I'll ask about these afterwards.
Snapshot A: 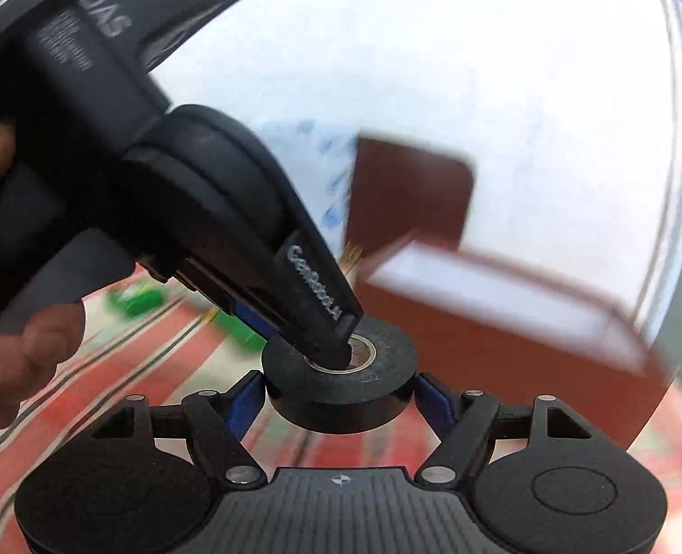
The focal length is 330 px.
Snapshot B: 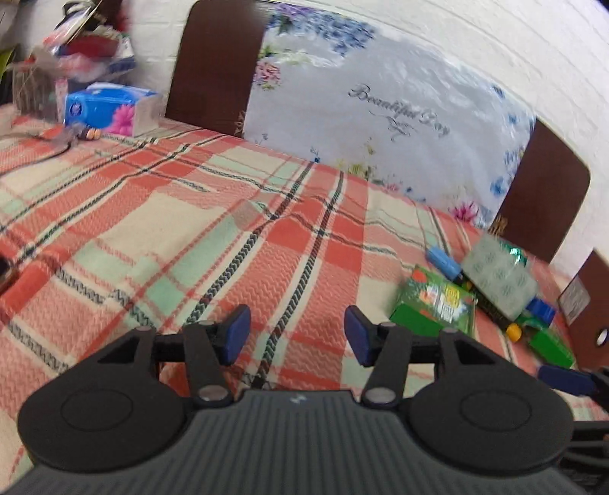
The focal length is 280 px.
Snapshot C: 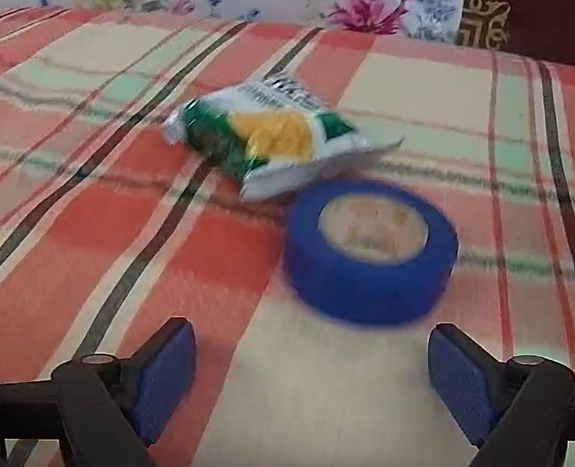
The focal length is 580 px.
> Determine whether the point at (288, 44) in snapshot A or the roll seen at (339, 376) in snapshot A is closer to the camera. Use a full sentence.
Of the two, the point at (288, 44) in snapshot A and the roll seen at (339, 376) in snapshot A, the one nearest the camera is the roll seen at (339, 376) in snapshot A.
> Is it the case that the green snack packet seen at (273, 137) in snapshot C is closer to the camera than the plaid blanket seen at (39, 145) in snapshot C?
yes
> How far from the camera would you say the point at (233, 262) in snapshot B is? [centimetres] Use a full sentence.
The point at (233, 262) in snapshot B sits 19.6 centimetres from the camera.
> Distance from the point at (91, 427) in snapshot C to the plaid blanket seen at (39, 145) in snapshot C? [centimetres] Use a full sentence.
distance from the plaid blanket seen at (39, 145) in snapshot C to the point at (91, 427) in snapshot C is roughly 19.8 centimetres
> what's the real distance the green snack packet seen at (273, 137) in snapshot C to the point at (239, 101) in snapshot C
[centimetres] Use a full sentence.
In the real scene, the green snack packet seen at (273, 137) in snapshot C and the point at (239, 101) in snapshot C are separated by 3.1 centimetres, point to point.
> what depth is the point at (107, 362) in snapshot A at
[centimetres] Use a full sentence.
The distance between the lens and the point at (107, 362) in snapshot A is 23.5 centimetres.
